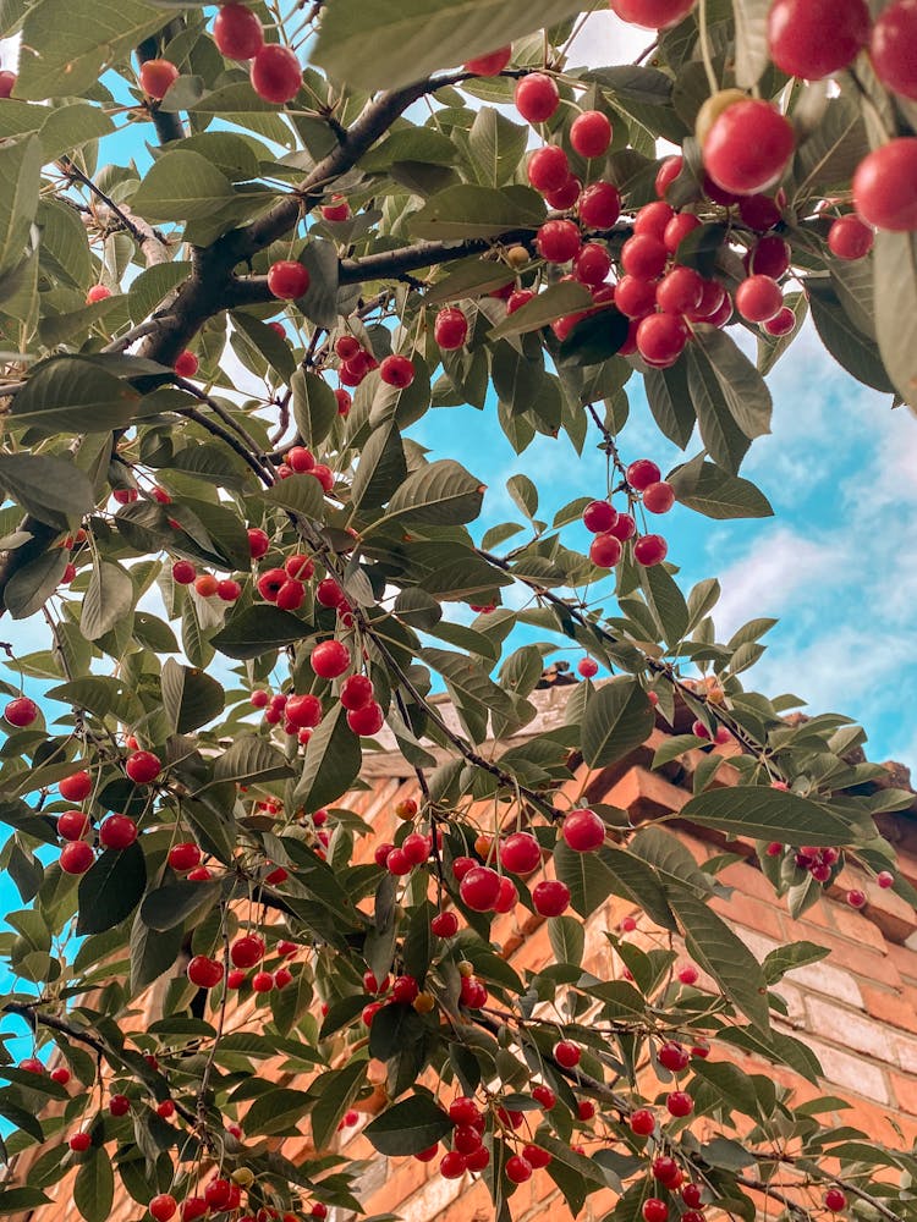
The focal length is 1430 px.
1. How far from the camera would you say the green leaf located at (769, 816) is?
21.5 inches
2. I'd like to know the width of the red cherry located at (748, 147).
0.7 inches
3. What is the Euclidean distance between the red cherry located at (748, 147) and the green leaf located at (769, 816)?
12.0 inches
